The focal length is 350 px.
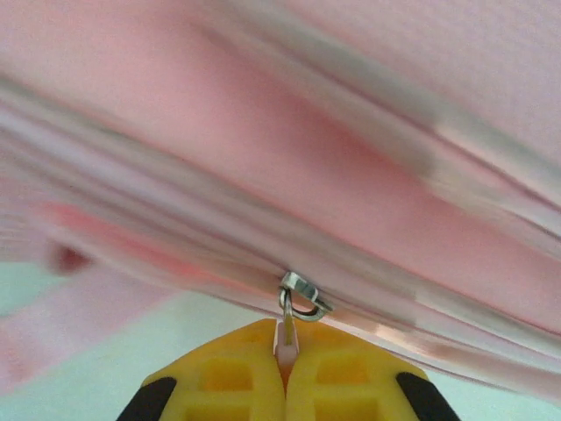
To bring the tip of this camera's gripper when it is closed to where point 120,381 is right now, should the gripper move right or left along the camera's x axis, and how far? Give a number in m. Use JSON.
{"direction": "left", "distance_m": 0.065}

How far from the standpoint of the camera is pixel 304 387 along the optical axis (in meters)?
0.060

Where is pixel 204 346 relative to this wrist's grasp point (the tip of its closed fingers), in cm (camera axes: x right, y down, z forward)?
(-1.8, -0.5, -1.8)

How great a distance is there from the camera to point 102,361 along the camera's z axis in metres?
0.133

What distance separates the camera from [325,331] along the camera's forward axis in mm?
82

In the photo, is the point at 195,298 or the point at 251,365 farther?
the point at 195,298

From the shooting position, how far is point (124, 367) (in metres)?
0.135

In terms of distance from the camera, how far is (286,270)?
4.95 inches

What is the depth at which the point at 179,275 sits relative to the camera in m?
0.130

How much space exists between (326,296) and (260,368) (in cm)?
6.4

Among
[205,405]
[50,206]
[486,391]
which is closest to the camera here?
[205,405]

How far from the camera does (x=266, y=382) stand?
62 millimetres

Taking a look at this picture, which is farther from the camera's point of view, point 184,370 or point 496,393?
point 496,393

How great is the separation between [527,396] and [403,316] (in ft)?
0.257

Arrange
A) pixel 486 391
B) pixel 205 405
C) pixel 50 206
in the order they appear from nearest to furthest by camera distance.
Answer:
pixel 205 405, pixel 50 206, pixel 486 391

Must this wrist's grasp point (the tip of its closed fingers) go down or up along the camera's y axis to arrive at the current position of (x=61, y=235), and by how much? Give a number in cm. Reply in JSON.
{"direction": "up", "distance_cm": 2.5}

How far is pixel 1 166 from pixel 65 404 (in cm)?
9.3

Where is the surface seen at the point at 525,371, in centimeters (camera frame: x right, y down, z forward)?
(10.5, 7.0, 14.7)

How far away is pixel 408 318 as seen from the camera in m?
0.133

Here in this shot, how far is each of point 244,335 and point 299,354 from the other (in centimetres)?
1.6

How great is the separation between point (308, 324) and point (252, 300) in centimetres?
4.9

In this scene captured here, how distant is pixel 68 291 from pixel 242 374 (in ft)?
0.307

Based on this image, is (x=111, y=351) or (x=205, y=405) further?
(x=111, y=351)

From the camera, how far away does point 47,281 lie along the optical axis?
0.422ft

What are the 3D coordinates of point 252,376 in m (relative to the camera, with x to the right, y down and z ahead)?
(-0.006, 0.034, 0.069)

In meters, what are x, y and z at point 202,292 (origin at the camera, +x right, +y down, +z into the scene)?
(-0.031, 0.033, 0.134)

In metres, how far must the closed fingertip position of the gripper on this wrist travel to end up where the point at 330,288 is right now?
0.038
